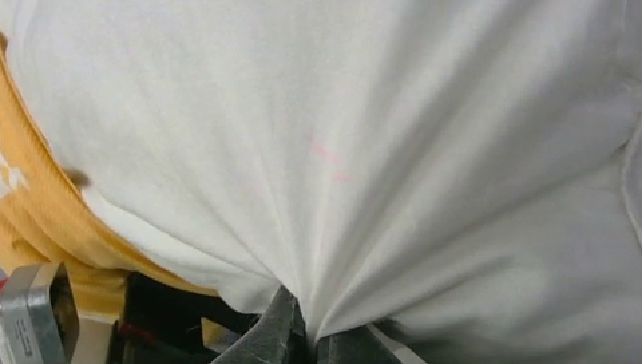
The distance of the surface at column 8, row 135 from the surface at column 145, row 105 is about 169 mm.
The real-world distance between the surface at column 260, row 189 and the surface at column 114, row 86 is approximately 77 mm.
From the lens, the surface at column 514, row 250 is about 109 mm away.
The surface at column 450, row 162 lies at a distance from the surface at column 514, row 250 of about 21 mm.
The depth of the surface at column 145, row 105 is 168 mm.
